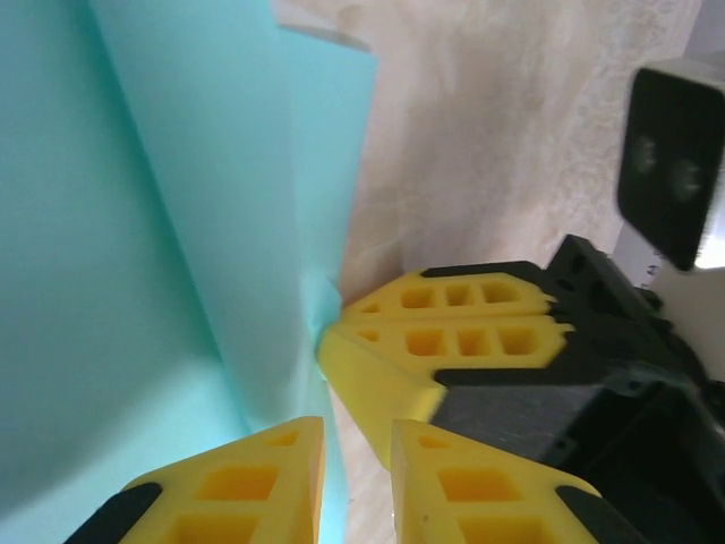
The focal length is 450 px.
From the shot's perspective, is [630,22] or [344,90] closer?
[344,90]

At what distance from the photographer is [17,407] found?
0.241 feet

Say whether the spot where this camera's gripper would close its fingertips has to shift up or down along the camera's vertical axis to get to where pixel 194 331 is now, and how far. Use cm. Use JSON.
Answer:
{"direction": "up", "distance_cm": 2.2}

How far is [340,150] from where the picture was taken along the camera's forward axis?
0.112 meters

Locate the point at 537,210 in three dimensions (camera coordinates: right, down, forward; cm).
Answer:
(10.3, -3.7, 25.1)

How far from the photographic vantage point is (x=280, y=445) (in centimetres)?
7.8

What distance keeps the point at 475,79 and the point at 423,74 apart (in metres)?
0.033

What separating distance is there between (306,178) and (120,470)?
76mm

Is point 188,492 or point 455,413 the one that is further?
point 455,413

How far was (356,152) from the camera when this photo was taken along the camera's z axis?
117 millimetres

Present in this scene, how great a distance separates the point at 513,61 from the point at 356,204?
0.097m

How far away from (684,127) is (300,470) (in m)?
0.094

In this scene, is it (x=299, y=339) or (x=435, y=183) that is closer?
(x=299, y=339)

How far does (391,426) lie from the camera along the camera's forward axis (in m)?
0.091

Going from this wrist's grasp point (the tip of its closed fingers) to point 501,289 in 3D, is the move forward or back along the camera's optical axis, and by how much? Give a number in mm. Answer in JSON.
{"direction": "forward", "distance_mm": 32}

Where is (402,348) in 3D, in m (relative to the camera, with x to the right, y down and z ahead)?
(0.011, 0.017, 0.106)

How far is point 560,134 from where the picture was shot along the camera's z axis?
0.238 metres

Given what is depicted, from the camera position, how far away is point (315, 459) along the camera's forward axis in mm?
78

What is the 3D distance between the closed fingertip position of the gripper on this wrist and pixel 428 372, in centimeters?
2.0

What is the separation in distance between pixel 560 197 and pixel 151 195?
10.35 inches

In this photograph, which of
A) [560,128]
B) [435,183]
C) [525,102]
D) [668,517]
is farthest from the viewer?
[560,128]

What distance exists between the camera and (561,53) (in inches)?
7.94

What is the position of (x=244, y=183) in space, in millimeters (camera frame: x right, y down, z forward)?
(-22, -19, 90)

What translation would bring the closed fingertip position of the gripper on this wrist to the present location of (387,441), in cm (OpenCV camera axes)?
(0.6, 0.3, 0.6)

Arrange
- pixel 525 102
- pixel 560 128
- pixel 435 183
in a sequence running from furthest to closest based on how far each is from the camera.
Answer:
1. pixel 560 128
2. pixel 525 102
3. pixel 435 183

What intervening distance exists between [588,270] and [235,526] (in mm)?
111

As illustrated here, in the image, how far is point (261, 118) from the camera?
0.291ft
